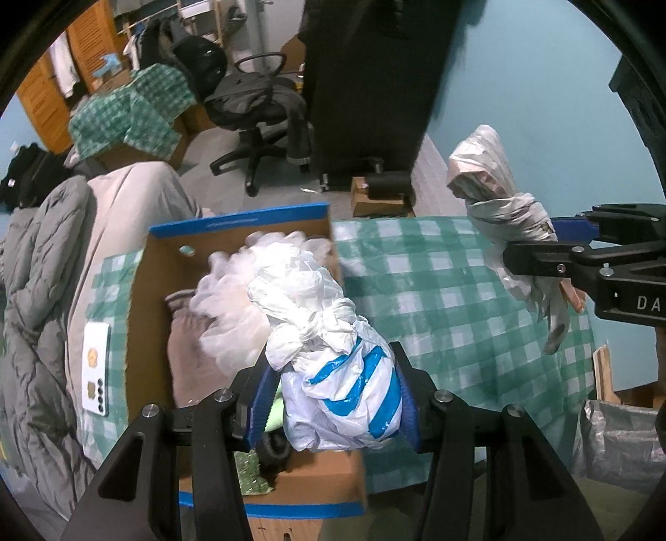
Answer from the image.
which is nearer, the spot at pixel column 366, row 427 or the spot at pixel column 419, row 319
spot at pixel column 366, row 427

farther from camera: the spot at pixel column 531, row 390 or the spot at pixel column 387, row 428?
spot at pixel column 531, row 390

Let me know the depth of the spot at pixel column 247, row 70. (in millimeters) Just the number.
1612

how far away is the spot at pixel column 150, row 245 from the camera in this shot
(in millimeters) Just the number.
252

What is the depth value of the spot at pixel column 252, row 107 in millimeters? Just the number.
862

